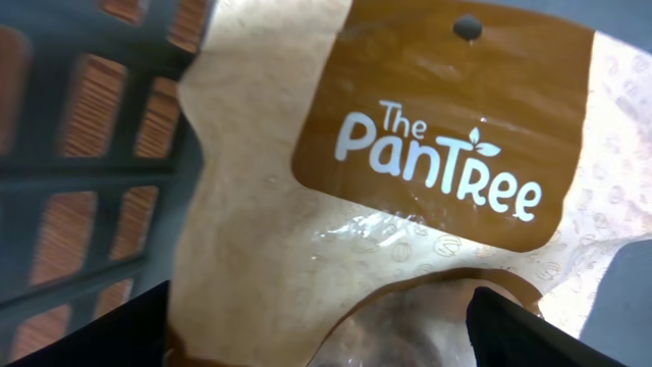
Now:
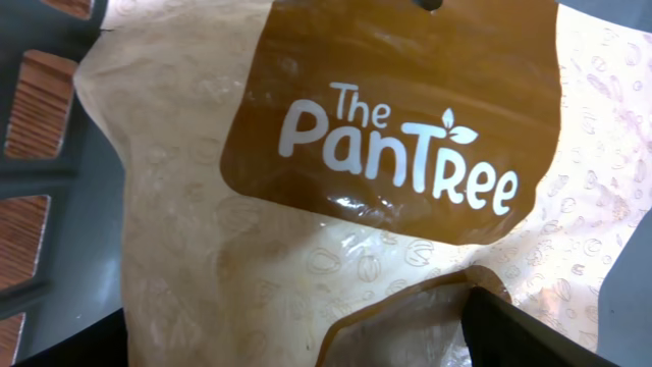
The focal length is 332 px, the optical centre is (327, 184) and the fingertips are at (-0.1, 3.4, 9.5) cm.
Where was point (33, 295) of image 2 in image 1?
[135, 265]
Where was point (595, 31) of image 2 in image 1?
[630, 57]
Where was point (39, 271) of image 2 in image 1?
[144, 246]
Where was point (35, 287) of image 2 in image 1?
[138, 260]
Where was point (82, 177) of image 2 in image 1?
[177, 175]
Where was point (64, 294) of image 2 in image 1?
[158, 266]
